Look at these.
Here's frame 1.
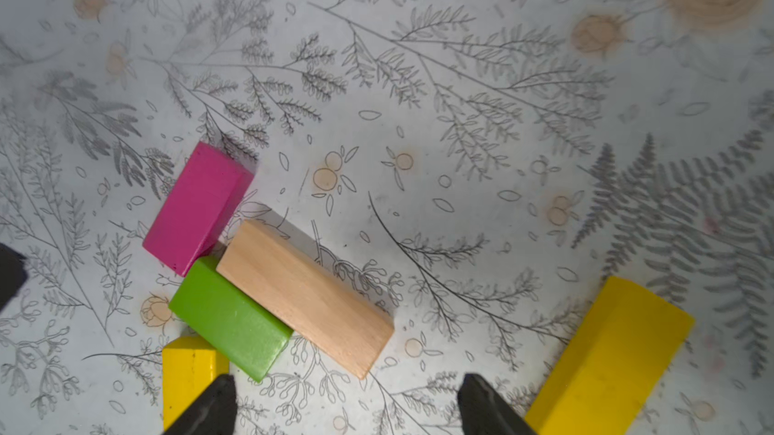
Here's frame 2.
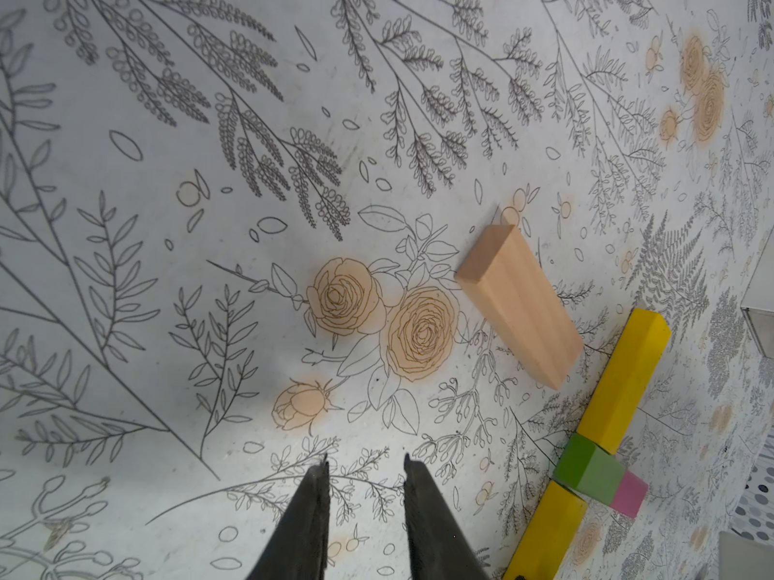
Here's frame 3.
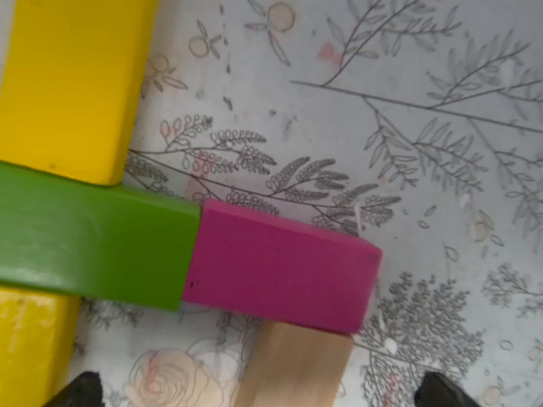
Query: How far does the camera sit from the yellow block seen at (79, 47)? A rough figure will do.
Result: Approx. 82mm
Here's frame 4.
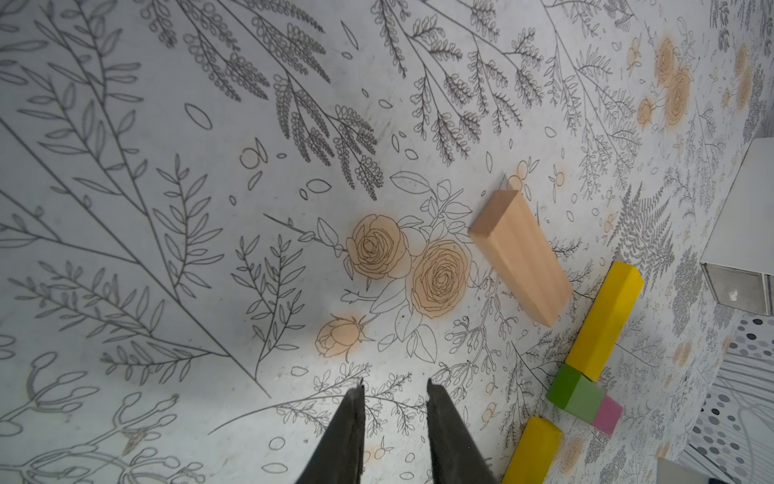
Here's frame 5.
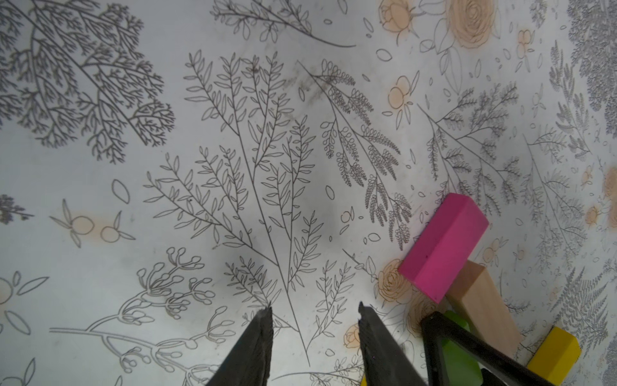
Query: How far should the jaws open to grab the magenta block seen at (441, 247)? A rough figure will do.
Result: Approx. 33mm
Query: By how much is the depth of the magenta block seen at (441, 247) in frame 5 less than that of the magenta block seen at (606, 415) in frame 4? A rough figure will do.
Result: 123mm
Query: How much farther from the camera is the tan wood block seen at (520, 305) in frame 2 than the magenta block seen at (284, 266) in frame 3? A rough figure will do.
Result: 42mm
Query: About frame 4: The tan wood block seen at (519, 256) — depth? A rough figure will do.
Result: Approx. 146mm
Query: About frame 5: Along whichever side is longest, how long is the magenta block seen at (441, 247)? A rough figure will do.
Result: Approx. 61mm
